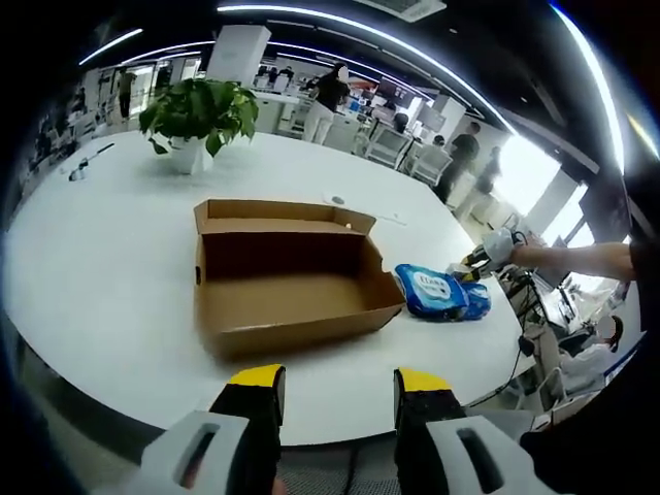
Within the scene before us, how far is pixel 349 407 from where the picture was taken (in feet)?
0.873

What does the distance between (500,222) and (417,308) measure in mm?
4525

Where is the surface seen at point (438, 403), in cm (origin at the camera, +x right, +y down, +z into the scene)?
(3.9, 5.3, 6.8)

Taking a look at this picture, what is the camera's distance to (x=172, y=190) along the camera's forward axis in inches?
16.53

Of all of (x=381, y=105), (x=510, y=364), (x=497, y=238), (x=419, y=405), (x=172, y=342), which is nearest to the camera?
(x=419, y=405)

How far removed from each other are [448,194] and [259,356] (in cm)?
359.3

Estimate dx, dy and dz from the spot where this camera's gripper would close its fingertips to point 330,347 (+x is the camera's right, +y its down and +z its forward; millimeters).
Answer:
(-12, 72, 200)

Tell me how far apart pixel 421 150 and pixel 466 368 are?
122.23 inches

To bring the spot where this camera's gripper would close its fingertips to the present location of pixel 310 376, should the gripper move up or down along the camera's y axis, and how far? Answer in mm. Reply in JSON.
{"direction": "down", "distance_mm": 104}

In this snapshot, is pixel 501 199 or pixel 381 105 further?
pixel 501 199

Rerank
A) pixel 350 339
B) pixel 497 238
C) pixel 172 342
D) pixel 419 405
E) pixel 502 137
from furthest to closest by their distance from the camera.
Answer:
pixel 502 137 → pixel 497 238 → pixel 350 339 → pixel 172 342 → pixel 419 405

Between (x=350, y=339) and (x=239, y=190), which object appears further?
(x=239, y=190)

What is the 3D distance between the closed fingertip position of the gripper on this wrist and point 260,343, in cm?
16.9

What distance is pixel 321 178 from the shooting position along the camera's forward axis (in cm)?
71.0

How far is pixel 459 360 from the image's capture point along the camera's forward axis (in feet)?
1.285

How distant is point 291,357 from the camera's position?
0.291 meters

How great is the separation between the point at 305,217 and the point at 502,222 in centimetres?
460.6

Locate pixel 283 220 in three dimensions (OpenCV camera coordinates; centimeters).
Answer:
(-12.3, -10.5, 44.9)

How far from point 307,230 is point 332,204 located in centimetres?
27.7

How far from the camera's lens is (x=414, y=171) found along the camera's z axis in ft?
9.143

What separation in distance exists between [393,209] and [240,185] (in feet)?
1.691

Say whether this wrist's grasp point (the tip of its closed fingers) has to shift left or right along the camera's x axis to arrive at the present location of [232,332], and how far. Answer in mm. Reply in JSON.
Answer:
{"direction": "left", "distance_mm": 113}

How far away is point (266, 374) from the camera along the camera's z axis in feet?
0.296

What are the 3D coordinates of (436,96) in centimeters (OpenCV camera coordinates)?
(252.8, -451.5, 392.3)

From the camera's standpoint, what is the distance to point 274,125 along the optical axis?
2.514 m

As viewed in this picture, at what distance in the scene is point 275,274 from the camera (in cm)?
37.6

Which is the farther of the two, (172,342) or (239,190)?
(239,190)
